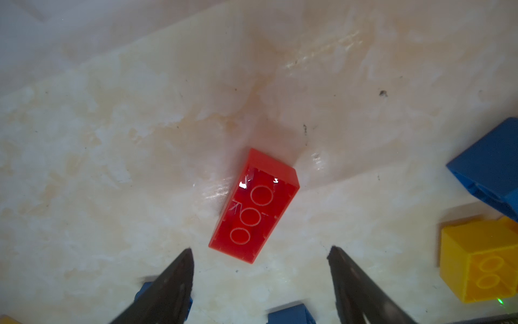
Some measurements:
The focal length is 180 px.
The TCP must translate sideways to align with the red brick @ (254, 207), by 3 mm to the left.
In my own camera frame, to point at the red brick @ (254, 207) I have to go up.
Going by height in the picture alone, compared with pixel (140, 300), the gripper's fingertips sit higher.
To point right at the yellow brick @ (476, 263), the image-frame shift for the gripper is down.
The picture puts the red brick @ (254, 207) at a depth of 109 mm.
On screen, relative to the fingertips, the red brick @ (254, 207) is higher.
